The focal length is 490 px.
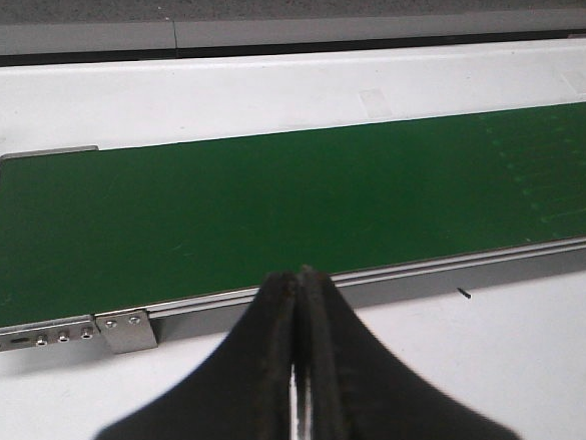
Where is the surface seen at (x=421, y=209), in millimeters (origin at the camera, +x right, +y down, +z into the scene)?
(106, -8, 406)

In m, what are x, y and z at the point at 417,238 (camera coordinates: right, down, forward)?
(0.098, 0.014, 0.390)

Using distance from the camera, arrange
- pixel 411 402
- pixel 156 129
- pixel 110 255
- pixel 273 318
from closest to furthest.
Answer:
pixel 411 402
pixel 273 318
pixel 110 255
pixel 156 129

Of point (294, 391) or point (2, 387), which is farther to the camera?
point (2, 387)

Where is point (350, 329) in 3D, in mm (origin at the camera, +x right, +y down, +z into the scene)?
(10, 20, 91)

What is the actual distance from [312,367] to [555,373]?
15.66 inches

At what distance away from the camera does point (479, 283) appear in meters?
0.451

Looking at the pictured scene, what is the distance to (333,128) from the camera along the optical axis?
450 millimetres

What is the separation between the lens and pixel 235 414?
0.065 meters

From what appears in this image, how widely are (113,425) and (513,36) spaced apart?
2.405 feet

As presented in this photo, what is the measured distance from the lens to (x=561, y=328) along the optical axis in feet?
1.418

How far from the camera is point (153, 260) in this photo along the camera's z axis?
0.363 meters

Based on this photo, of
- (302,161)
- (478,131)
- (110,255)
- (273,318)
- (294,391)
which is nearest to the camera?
(273,318)

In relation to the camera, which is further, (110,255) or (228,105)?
(228,105)

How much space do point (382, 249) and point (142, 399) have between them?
21.2 centimetres

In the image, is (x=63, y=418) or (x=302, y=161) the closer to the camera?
(x=63, y=418)

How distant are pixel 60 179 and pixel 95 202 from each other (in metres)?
0.038

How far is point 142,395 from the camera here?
1.237 ft

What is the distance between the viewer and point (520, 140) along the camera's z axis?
458 millimetres

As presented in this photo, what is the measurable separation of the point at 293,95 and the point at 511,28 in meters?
0.323

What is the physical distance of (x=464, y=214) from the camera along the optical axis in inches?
16.02

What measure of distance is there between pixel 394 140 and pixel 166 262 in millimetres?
229

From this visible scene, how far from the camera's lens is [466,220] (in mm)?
404
